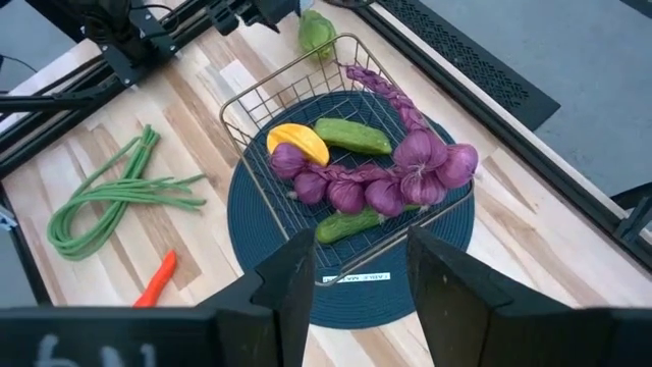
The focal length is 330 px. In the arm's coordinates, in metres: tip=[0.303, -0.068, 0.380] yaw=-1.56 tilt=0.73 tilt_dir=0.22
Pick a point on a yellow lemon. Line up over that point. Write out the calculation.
Yellow lemon: at (295, 134)
Going straight down, the gripper lands at: (387, 292)
Gap right in the picture ≈ -0.124 m
Gap up in the picture ≈ 0.226 m
Picture right, in the arm's axes = (cos(yaw), sin(yaw)) = (cos(-1.56), sin(-1.56)) = (0.011, -1.000)
Picture up, in the arm's axes = (-sin(yaw), cos(yaw)) = (1.000, 0.011)
Move = gap right · picture right + gap up · picture up = -0.124 · (0.011, -1.000) + 0.226 · (1.000, 0.011) = (0.225, 0.126) m
New position = tip + move = (0.303, -0.068) + (0.225, 0.126) = (0.528, 0.058) m
Length of the move = √(0.225² + 0.126²) = 0.258 m
Lined up already (within 0.02 m)? 0.258 ≥ 0.02, so no
